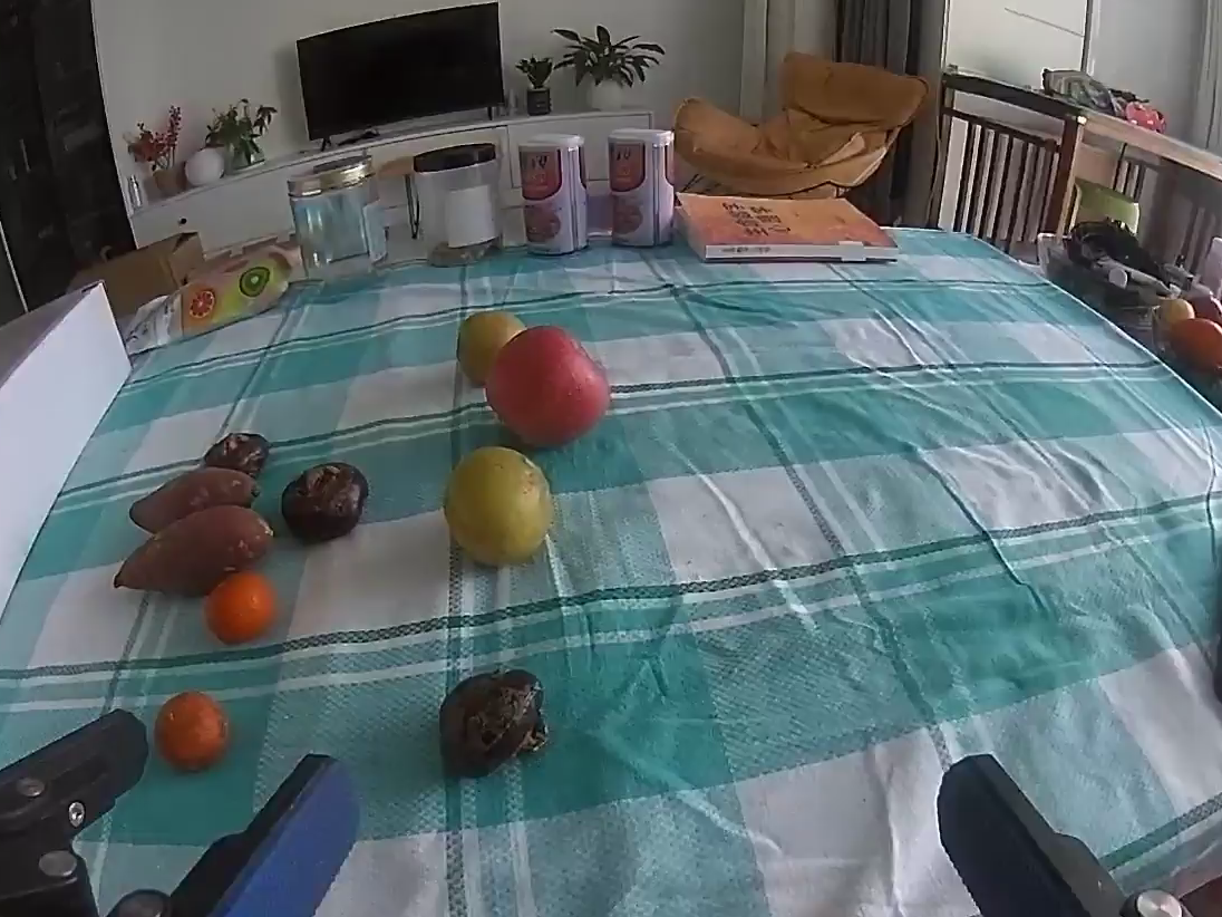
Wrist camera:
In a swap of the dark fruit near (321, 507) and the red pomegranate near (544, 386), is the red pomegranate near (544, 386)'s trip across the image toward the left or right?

left

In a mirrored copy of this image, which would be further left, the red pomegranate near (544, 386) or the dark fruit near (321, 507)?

the red pomegranate

